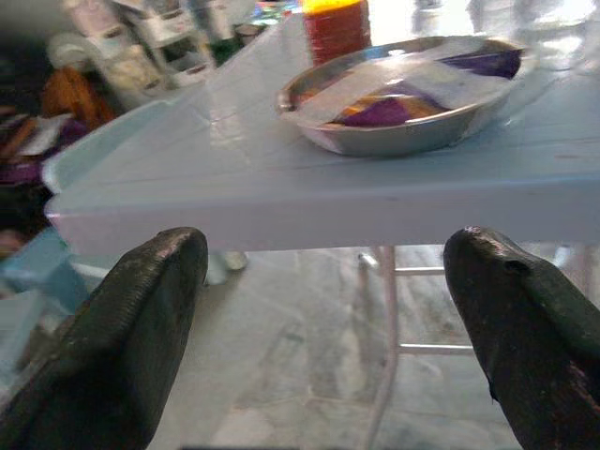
<question>I want the one farther from the camera, the bowl at (403,104) or point (103,230).</question>
<answer>Point (103,230).</answer>
<question>Between point (78,204) and the bowl at (403,104), what's the distance?</question>
<answer>Approx. 10.0 inches.</answer>
<question>depth of point (350,267)</question>
<answer>Approx. 48.9 inches.</answer>
<question>I'm trying to figure out if point (147,255) or point (78,204) is closer to the camera. Which?</question>
<answer>Point (147,255).</answer>
<question>Point (157,157) is further than point (516,231) by how much?</question>
<answer>Approx. 5.5 inches.</answer>
<question>What depth would a depth sensor at the camera report for point (532,156)?</question>
<answer>Approx. 8.1 inches.</answer>
